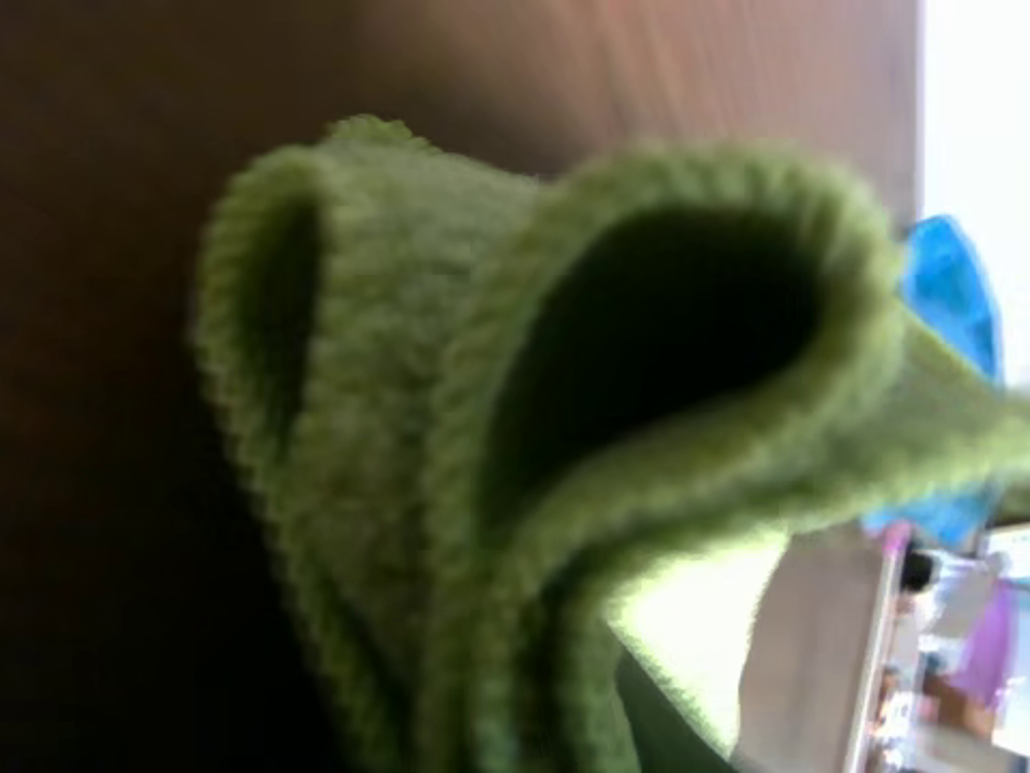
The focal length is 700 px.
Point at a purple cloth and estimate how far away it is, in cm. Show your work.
Position in the image: (988, 664)
Opposite edges: (972, 699), (1014, 598)
Apparent size = sqrt((1014 - 972)^2 + (699 - 598)^2) = 109 px
Physical size ≈ 24.8 cm
Depth = focal length * physical size / apparent size = 700 * 24.8 / 109 = 159.3 cm
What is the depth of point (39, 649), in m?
0.06
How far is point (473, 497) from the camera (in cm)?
6.1
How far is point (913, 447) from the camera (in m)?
0.06
